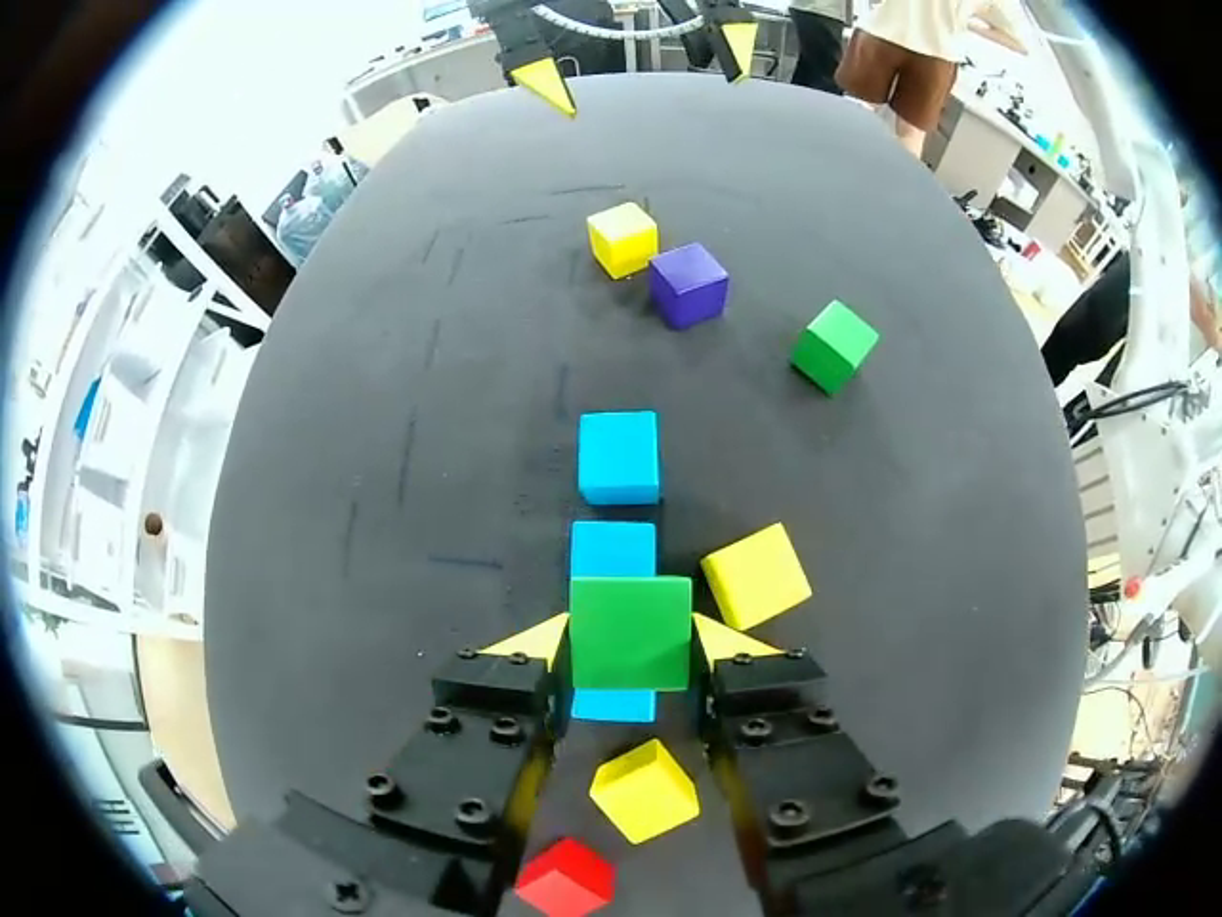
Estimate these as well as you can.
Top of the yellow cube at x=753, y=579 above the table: 0.030 m
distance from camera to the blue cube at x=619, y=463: 0.151 m
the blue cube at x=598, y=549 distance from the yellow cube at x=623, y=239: 0.160 m
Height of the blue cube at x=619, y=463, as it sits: 0.030 m
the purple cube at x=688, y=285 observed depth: 0.178 m
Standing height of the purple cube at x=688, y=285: 0.030 m
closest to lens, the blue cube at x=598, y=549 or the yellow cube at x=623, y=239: the blue cube
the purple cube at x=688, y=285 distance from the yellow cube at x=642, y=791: 0.217 m
